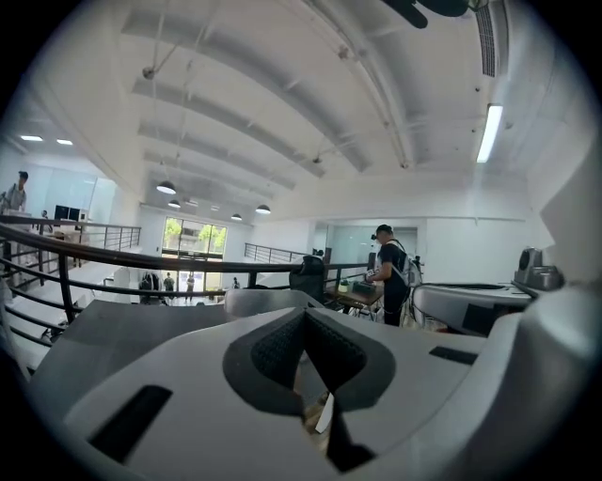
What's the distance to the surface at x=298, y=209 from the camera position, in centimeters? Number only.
534.6
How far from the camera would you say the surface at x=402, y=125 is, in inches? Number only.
66.8
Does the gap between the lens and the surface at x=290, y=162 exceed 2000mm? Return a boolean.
true
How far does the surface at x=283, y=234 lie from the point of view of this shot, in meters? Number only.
5.900
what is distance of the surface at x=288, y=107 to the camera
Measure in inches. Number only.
75.9
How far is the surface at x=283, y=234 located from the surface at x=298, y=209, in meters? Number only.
1.253
